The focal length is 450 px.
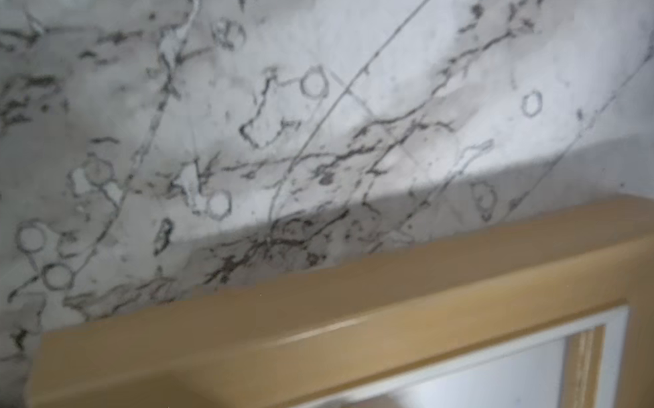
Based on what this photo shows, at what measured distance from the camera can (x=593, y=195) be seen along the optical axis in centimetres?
12.5

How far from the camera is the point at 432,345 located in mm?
96

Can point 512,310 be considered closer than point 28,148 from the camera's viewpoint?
No

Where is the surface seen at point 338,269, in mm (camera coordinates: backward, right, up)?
(-99, 2, -14)

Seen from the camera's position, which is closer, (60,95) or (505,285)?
(60,95)

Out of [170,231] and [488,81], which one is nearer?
[170,231]

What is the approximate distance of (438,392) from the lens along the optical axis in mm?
106

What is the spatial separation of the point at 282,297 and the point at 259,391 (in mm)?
18

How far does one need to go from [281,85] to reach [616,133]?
0.085 meters

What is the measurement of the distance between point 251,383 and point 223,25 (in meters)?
0.060

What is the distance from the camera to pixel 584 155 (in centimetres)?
11.9

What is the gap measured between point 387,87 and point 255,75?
0.089 feet

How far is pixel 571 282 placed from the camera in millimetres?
108

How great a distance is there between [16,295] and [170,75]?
47 mm

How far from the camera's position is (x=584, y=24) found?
0.353 feet

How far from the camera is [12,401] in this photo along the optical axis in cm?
7.7

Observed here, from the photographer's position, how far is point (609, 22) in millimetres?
110

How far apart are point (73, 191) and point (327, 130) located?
4.8 cm

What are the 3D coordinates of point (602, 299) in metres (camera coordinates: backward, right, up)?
(-0.114, 0.061, -0.021)

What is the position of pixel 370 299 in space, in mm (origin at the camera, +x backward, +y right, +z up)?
(-90, 8, -18)

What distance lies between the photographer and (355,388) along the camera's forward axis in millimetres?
90
